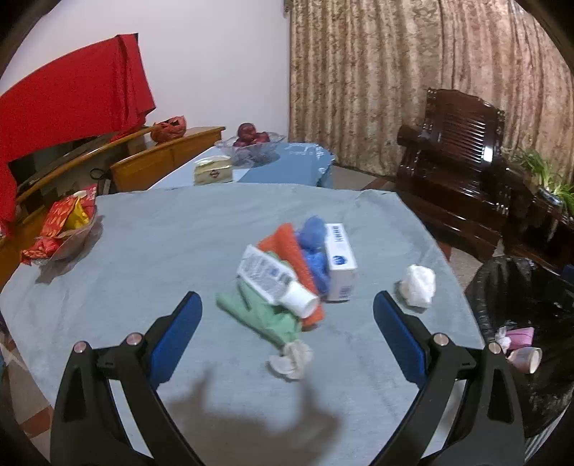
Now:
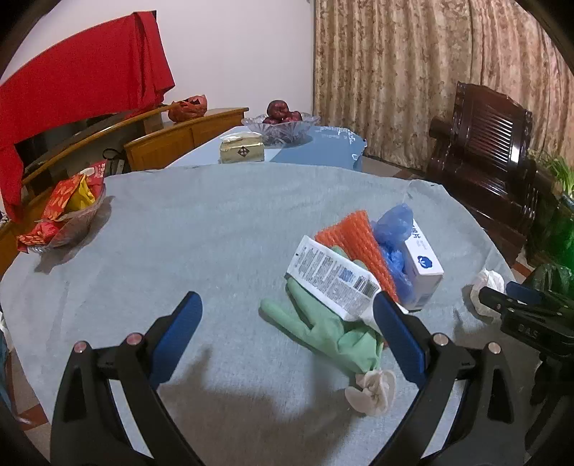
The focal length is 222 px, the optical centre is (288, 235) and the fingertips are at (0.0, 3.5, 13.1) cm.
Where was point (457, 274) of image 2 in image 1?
[393, 271]
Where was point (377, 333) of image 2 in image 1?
[295, 314]
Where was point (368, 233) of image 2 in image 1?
[292, 240]
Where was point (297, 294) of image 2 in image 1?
[242, 288]
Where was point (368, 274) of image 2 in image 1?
[288, 270]
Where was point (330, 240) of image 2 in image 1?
[267, 246]
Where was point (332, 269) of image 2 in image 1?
[265, 268]
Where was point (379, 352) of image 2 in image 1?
[297, 328]
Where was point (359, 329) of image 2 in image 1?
[284, 312]
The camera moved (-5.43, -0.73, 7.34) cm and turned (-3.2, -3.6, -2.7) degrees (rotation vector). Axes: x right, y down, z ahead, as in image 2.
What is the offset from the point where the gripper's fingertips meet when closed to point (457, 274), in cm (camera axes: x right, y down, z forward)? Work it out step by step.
Match in image 1: (393, 271)
Lens distortion: too large to triangulate
Estimated depth ≈ 23.4 cm
Right of the camera ≈ 23.3 cm
Down from the camera ≈ 5.4 cm
Offset = (right, down, depth) − fingertips = (23.3, 5.4, 23.4) − (0.0, 3.5, 13.1) = (23.3, 1.9, 10.3) cm
Would closing now pinch that exact spot? no
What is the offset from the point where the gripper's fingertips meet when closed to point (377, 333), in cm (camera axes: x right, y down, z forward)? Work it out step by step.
Match in image 1: (295, 314)
Lens distortion: too large to triangulate
Estimated depth ≈ 15.8 cm
Right of the camera ≈ 7.3 cm
Down from the camera ≈ 8.1 cm
Offset = (right, down, depth) − fingertips = (7.3, 8.1, 15.8) − (0.0, 3.5, 13.1) = (7.3, 4.6, 2.7) cm
Would closing now pinch that exact spot? no
